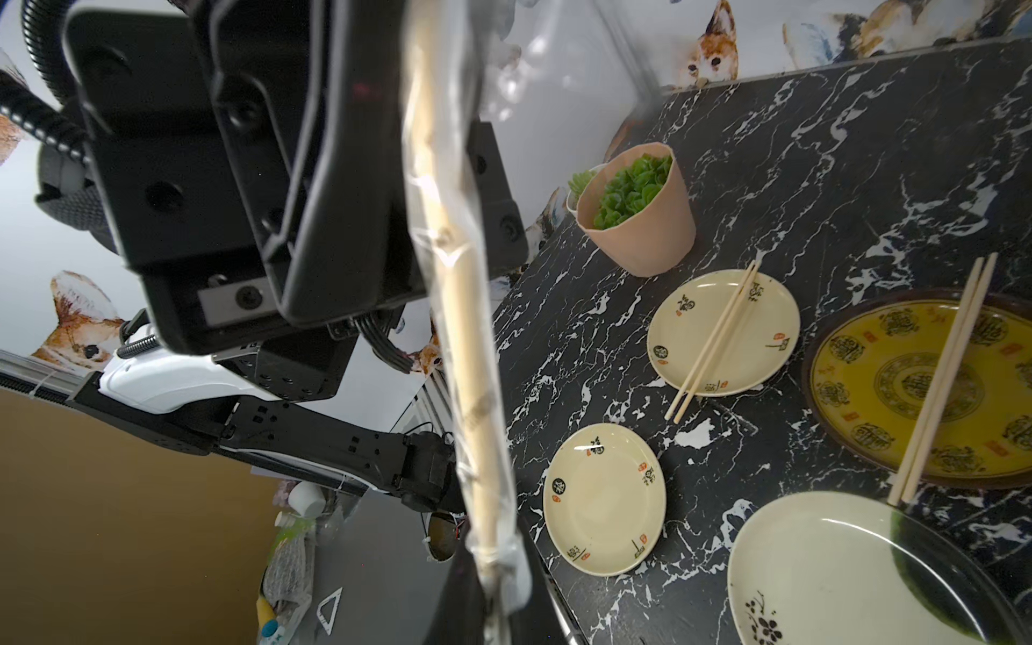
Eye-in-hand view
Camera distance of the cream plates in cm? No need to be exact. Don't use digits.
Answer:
Forty-one centimetres.
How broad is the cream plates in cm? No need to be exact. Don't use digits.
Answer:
Fifteen centimetres.
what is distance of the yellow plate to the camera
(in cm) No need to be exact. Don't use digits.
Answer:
Twenty-nine centimetres.
